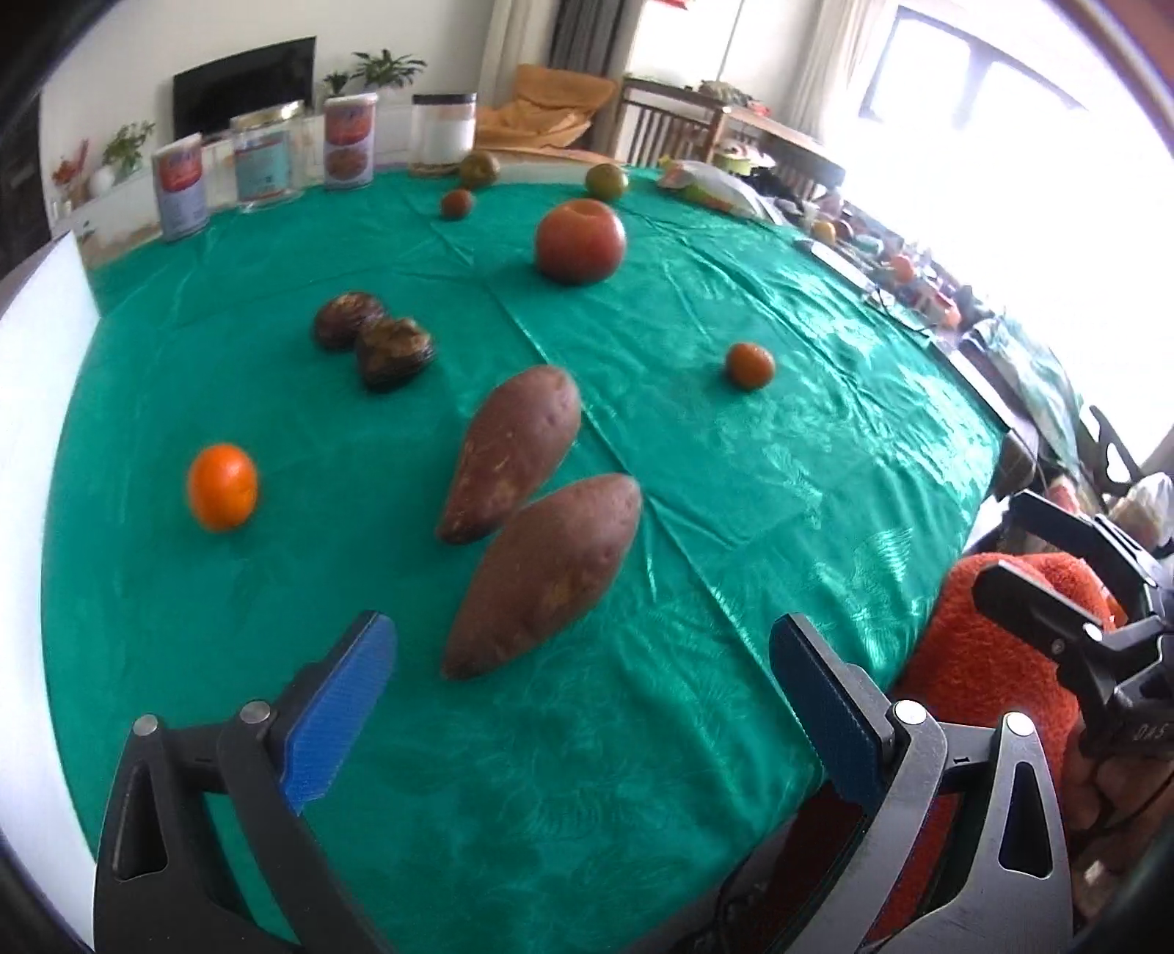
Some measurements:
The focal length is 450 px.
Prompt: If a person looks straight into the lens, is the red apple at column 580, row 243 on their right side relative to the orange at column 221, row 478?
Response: no

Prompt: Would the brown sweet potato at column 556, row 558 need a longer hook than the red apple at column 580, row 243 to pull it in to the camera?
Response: no

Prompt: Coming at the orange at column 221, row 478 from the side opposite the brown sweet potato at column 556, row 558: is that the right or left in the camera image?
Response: left

